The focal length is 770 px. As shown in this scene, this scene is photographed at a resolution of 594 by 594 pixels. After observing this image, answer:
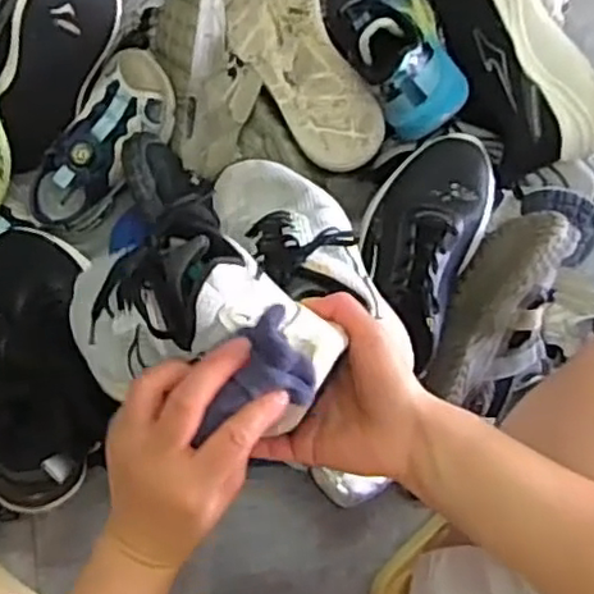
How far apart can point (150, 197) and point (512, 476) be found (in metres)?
0.484

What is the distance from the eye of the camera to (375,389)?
0.444 metres

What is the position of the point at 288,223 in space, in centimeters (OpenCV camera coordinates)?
(-0.9, -6.5, 70.8)

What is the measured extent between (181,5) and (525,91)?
0.355 m

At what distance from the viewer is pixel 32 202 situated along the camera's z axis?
33.02 inches

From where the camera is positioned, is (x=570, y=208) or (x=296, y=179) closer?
(x=296, y=179)

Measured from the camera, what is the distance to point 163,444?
1.257 feet

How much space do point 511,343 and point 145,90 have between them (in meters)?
0.445

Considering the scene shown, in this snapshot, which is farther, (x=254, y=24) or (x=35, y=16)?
(x=254, y=24)

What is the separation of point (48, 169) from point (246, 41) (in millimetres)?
261

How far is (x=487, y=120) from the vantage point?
0.831 metres

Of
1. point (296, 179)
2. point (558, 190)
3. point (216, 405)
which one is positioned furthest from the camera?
point (558, 190)

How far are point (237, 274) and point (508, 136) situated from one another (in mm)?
473

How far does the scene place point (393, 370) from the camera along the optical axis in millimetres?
442

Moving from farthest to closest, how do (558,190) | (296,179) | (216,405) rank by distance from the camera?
1. (558,190)
2. (296,179)
3. (216,405)

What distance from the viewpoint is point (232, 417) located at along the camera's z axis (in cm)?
39.4

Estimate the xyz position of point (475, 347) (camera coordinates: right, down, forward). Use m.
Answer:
(0.169, 0.050, 0.758)

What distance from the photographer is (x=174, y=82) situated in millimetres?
823

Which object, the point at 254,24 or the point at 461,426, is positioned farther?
the point at 254,24

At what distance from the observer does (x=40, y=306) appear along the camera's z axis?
69.3cm

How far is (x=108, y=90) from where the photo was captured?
2.625ft

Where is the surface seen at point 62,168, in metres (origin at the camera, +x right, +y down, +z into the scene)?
(-0.247, -0.134, 0.799)

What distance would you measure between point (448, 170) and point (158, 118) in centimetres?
30.2
